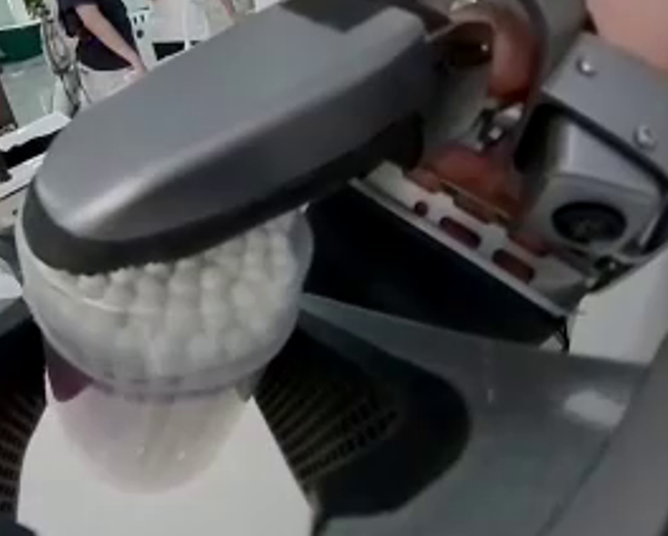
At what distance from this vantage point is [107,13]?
123.9 centimetres

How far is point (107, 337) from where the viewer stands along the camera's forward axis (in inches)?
2.31

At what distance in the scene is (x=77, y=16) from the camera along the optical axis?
112.6 centimetres

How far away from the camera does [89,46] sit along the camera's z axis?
126.0 cm

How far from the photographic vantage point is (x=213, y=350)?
66 millimetres

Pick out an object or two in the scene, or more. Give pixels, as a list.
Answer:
- cotton swab container (168, 302)

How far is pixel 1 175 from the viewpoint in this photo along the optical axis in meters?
0.830

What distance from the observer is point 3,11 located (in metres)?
3.011
